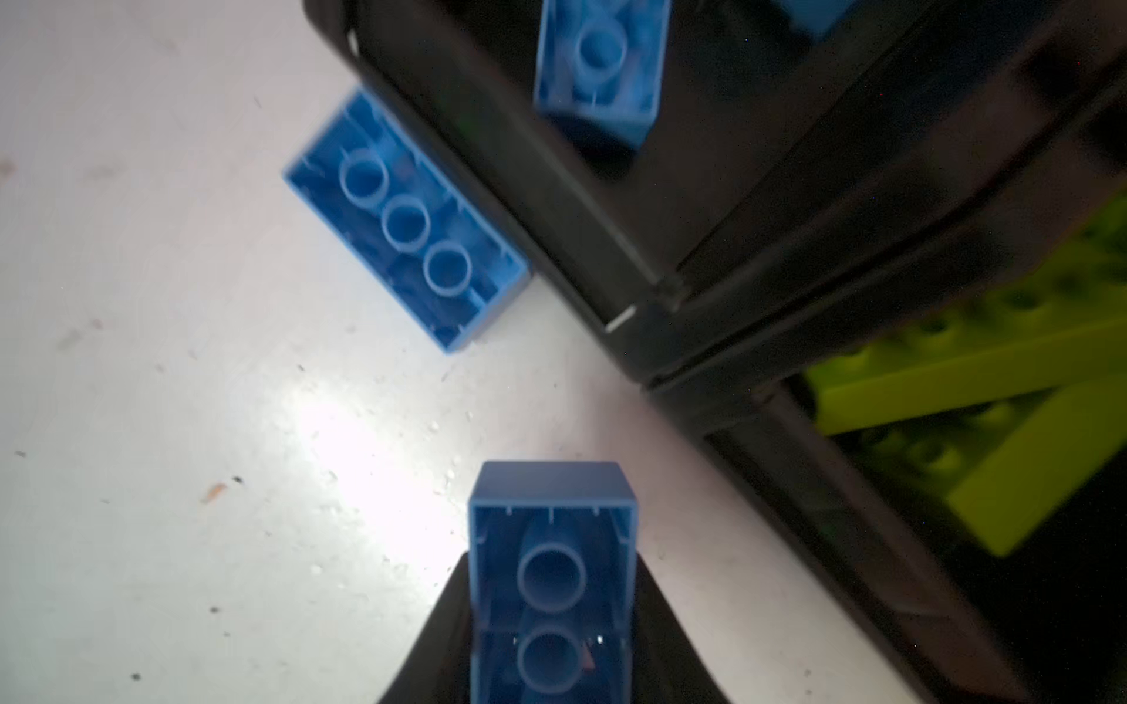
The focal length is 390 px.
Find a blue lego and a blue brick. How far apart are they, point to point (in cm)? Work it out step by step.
Blue lego: pixel (370, 182), depth ≈ 11.0 cm
Blue brick: pixel (600, 54), depth ≈ 10.3 cm
Difference in the image plane ≈ 6.9 cm
Depth difference = 11.0 - 10.3 = 0.7 cm
Straight-line distance = √(difference in the image plane² + depth difference²) = √(6.9² + 0.7²) = 6.9 cm
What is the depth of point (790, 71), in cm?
11.9
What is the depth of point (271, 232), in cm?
13.0
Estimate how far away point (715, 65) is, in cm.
12.0
